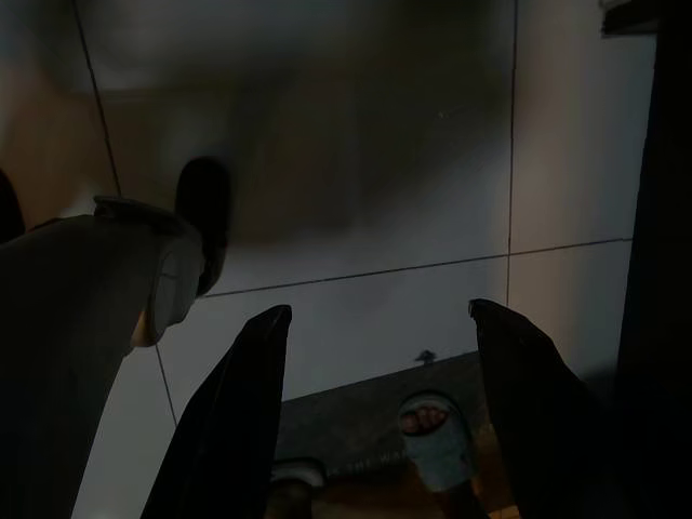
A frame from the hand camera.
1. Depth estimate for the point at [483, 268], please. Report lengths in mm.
711 millimetres
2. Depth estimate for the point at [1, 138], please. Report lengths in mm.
544 millimetres
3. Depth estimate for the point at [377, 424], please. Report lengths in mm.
753 millimetres
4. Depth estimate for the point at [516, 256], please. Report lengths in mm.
716 millimetres
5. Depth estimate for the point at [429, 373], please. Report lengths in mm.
747 millimetres
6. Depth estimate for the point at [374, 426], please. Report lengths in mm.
754 millimetres
